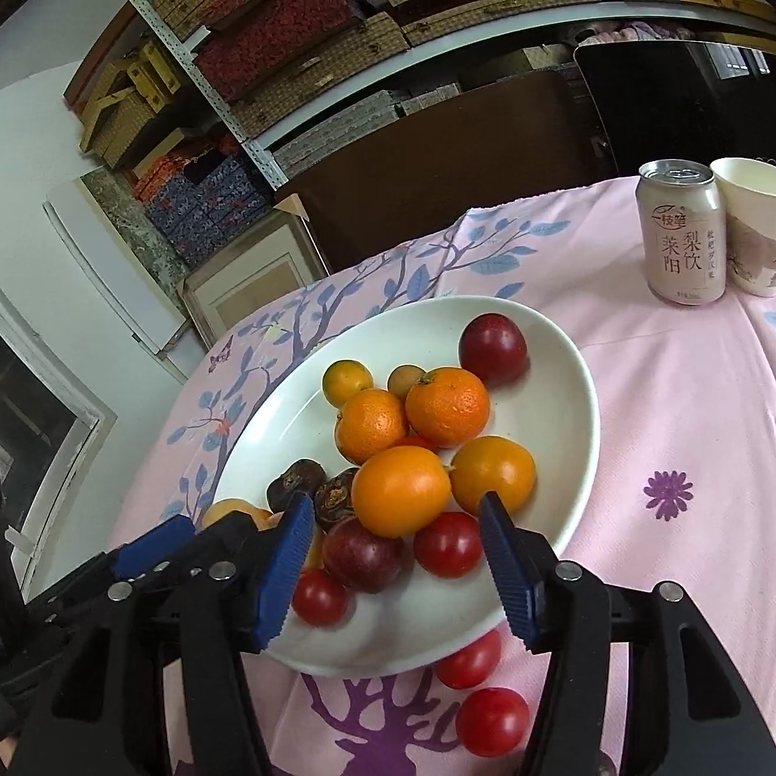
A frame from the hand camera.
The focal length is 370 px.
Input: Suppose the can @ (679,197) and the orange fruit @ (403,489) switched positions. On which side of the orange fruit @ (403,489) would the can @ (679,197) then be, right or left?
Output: left
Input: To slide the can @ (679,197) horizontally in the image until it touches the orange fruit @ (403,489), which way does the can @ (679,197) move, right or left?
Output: left
